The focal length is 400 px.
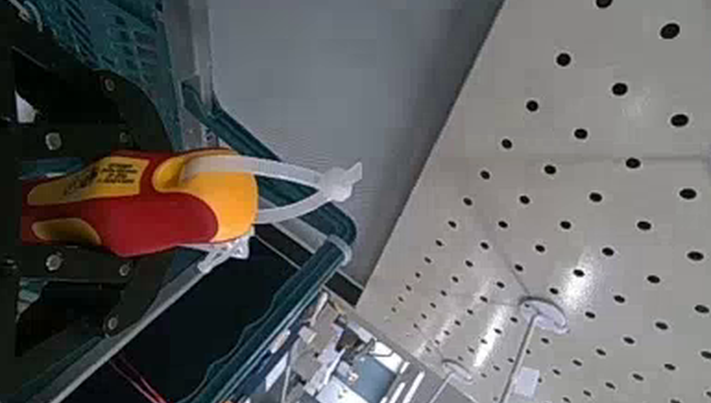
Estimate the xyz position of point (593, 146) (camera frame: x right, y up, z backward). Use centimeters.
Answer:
(12.5, 2.9, -21.0)

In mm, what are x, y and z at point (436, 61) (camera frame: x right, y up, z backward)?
(54, 93, -267)

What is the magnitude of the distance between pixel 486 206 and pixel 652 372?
0.17 metres

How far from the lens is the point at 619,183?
0.699ft

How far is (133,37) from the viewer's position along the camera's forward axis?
21.7 cm

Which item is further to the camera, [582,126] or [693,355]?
[693,355]

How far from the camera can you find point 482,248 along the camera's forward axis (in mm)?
304

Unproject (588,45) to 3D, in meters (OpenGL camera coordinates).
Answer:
(0.107, 0.072, -0.184)

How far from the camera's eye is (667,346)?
10.17 inches

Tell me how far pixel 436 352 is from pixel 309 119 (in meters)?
0.29

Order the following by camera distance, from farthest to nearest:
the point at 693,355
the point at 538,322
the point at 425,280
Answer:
the point at 425,280
the point at 538,322
the point at 693,355

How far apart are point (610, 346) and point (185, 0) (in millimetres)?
343

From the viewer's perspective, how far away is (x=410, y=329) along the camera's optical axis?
44.9 centimetres

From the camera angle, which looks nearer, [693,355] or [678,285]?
[678,285]

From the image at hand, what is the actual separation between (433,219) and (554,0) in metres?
0.17

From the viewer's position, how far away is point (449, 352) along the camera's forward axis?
429mm

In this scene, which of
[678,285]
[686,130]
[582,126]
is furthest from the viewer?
[678,285]

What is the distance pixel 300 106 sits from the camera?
0.38 meters

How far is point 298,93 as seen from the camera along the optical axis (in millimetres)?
365

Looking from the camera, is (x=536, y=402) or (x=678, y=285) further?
(x=536, y=402)

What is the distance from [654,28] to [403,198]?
228mm

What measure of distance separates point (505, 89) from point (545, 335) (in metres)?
0.21

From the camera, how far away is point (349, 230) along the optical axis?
8.44 inches
